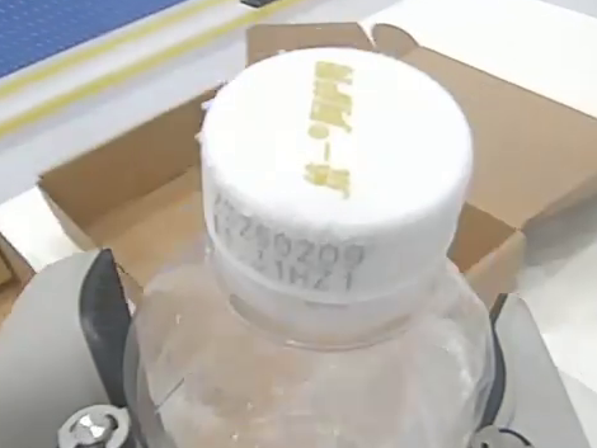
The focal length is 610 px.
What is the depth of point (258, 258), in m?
0.078
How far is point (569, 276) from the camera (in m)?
0.471
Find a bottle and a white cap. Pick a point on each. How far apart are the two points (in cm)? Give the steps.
Bottle: at (308, 368), depth ≈ 9.2 cm
White cap: at (335, 159), depth ≈ 7.6 cm
Gap across the image ≈ 2.8 cm
Depth gap = 9.2 − 7.6 = 1.6 cm
Straight-line distance = √(gap across the image² + depth gap²) = √(2.8² + 1.6²) = 3.2 cm
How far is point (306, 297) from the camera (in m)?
0.081
